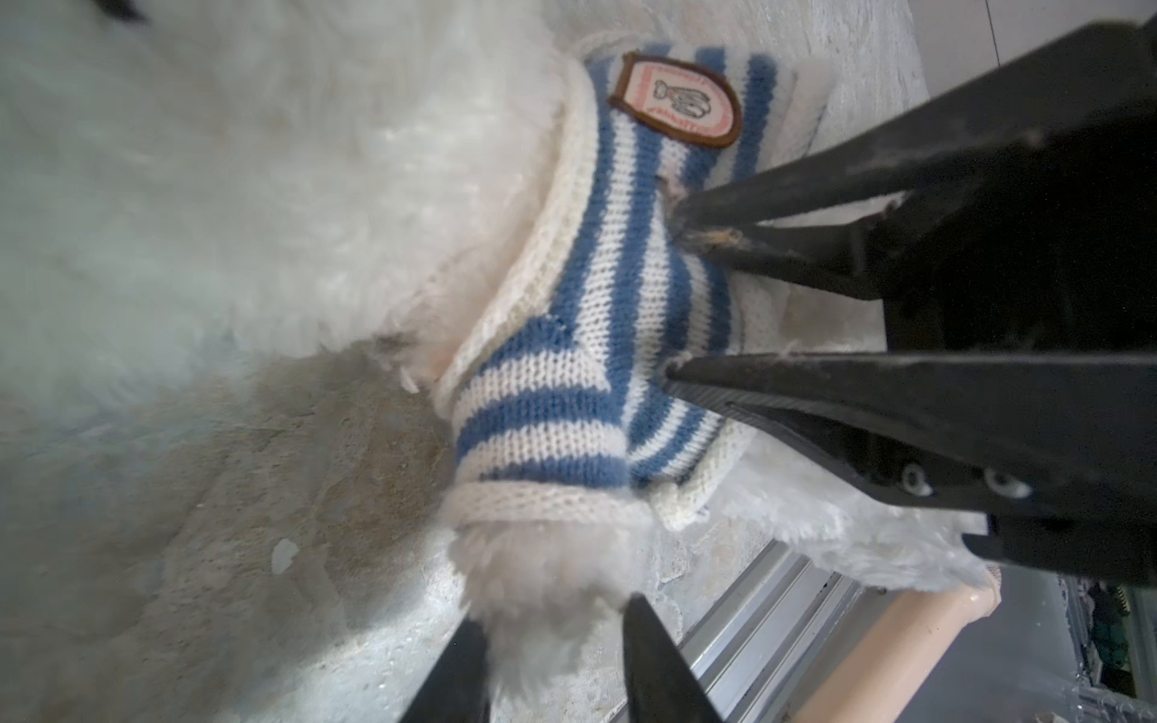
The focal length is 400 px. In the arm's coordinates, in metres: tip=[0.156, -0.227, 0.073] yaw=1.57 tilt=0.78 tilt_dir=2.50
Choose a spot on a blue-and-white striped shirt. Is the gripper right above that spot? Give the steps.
Blue-and-white striped shirt: at (601, 314)
Going straight down, the gripper lands at: (554, 619)
Offset right in the picture ≈ 0.005 m
Offset up in the picture ≈ 0.065 m
Picture right, in the arm's axes = (cos(yaw), sin(yaw)) = (cos(1.57), sin(1.57)) = (0.001, 1.000)
Picture up, in the arm's axes = (-sin(yaw), cos(yaw)) = (-1.000, 0.001)
Move = offset right * picture right + offset up * picture up = 0.005 * (0.001, 1.000) + 0.065 * (-1.000, 0.001) = (-0.065, 0.005) m
Goal = tip + move = (0.156, -0.227) + (-0.065, 0.005) = (0.091, -0.222) m
Distance to move = sqrt((-0.065)^2 + 0.005^2) = 0.065 m
Lined up (within 0.02 m)? 0.065 >= 0.02, so no
